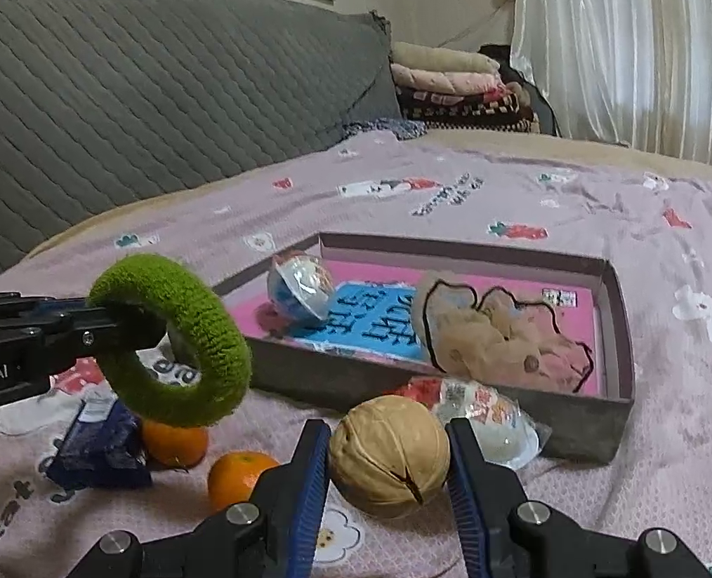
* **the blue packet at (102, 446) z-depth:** 189mm
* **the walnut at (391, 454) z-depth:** 97mm
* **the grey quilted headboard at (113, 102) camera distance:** 748mm
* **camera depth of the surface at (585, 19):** 2024mm
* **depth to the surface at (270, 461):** 186mm
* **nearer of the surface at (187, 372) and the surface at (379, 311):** the surface at (187, 372)
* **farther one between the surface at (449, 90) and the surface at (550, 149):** the surface at (449, 90)
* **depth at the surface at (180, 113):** 911mm
